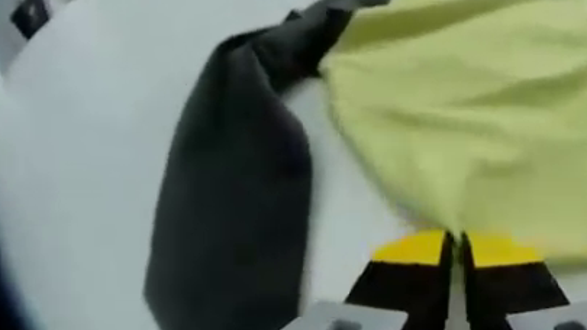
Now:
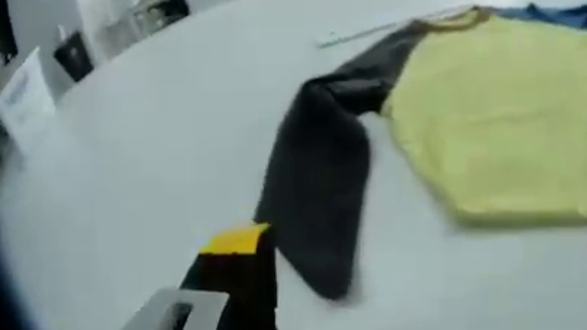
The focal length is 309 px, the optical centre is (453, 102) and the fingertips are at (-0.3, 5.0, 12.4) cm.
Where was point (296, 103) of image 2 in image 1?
[209, 72]
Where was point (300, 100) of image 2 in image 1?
[215, 69]
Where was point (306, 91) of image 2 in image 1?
[224, 57]
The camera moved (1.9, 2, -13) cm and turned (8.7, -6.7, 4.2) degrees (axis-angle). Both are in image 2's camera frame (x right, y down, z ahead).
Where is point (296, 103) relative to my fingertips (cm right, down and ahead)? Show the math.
Match in image 1: (209, 72)
Lens distortion: too large to triangulate
Depth ≈ 29.8 cm
Right of the camera ≈ -16.8 cm
Down from the camera ≈ 0.1 cm
Offset = (right, down, depth) - fingertips = (-16.8, 0.1, 29.8) - (-0.3, 5.0, 12.4) = (-16.5, -4.9, 17.4) cm
If I closed now, would that point be between the fingertips? no
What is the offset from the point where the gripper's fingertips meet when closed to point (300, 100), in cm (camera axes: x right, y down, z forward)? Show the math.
Match in image 1: (215, 69)
Lens distortion: too large to triangulate
Depth ≈ 29.6 cm
Right of the camera ≈ -16.1 cm
Down from the camera ≈ -0.2 cm
Offset = (right, down, depth) - fingertips = (-16.1, -0.2, 29.6) - (-0.3, 5.0, 12.4) = (-15.8, -5.2, 17.2) cm
If I closed now, would that point be between the fingertips? no
